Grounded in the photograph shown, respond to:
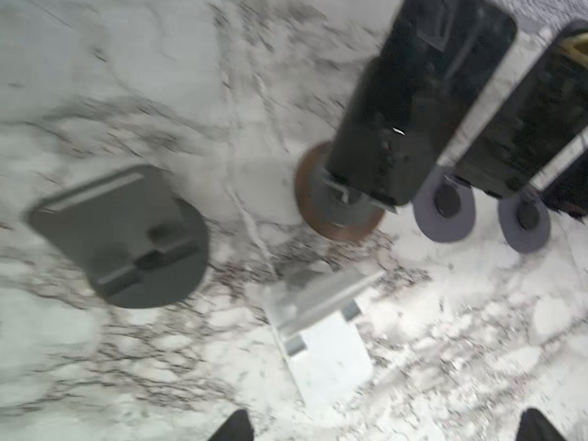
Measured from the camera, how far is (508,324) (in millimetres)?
355

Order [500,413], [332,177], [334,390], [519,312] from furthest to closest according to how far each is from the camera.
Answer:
1. [519,312]
2. [500,413]
3. [334,390]
4. [332,177]

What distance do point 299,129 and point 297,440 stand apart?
25.7 cm

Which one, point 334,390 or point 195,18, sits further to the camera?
point 195,18

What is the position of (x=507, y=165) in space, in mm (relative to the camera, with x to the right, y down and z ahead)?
(188, -46, 283)

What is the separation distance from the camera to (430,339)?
1.104 feet

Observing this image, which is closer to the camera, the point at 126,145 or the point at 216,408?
the point at 216,408

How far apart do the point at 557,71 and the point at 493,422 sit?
0.319 meters

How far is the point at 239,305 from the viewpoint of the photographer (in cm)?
31.4

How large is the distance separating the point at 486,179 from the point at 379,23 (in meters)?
0.208

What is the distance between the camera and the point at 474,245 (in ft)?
1.195

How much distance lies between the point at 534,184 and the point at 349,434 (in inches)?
13.57

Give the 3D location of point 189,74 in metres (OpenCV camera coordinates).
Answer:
(-0.084, -0.117, 0.341)

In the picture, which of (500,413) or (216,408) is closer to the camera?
(216,408)

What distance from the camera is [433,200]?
0.362 meters

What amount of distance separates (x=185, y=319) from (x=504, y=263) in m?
0.329

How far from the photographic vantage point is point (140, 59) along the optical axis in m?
0.336

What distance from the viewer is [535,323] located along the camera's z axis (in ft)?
1.186

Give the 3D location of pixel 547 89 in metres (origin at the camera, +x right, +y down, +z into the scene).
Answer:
(0.184, -0.091, 0.228)

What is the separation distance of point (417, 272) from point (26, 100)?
34.1 centimetres

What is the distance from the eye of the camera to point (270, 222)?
33.0 centimetres

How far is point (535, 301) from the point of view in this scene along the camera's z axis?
36.6 centimetres

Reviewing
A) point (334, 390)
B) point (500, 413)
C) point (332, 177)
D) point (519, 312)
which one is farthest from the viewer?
point (519, 312)
